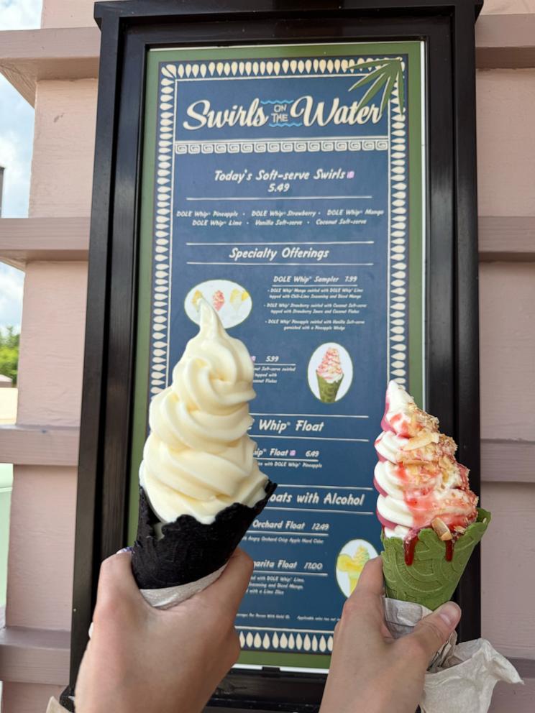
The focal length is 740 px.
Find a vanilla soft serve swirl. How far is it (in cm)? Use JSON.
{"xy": [204, 431], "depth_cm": 38.1}
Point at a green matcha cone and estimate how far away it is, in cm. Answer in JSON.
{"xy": [428, 564], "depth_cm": 41.5}
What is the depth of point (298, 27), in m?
0.546
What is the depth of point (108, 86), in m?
0.551
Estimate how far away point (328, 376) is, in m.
0.530
